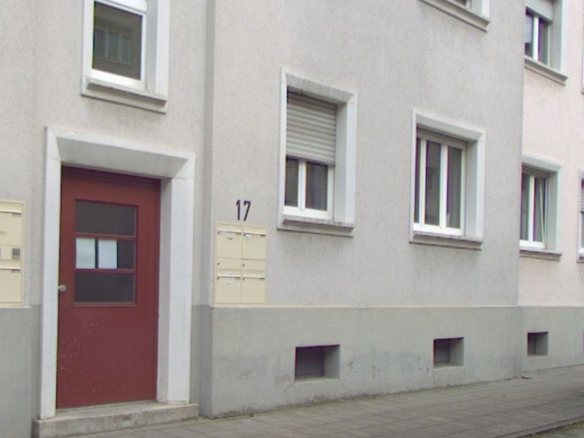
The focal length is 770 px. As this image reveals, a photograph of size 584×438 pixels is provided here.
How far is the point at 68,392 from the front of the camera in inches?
261

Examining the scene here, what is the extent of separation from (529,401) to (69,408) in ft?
19.2

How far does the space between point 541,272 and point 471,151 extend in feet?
11.0

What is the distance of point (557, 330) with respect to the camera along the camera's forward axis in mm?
14543

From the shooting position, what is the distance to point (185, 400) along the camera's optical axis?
742 centimetres

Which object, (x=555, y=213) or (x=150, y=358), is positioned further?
(x=555, y=213)

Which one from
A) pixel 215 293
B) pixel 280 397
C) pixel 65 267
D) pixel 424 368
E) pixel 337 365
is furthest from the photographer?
pixel 424 368

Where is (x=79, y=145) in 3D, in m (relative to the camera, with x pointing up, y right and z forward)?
(0.62, -1.83, 6.57)

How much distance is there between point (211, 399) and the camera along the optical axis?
753 cm

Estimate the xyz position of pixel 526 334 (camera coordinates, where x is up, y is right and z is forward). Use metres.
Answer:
(-1.74, 3.54, 12.64)

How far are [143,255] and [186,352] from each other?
101cm

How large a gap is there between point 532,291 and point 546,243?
4.01 ft

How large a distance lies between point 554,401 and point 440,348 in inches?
65.2

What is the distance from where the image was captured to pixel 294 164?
9.24 metres

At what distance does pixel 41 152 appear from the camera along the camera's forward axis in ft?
20.8

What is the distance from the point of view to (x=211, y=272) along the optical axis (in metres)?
7.68

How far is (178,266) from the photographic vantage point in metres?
7.48

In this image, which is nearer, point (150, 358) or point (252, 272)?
point (150, 358)

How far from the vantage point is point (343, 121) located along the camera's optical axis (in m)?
9.55

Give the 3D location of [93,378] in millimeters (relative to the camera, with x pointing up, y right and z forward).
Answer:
(-1400, -1805, 6822)

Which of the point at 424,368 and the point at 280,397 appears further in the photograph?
the point at 424,368

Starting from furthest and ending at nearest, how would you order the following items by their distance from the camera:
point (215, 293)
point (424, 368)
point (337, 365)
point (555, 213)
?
point (555, 213)
point (424, 368)
point (337, 365)
point (215, 293)

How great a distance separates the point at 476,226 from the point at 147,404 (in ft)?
21.0
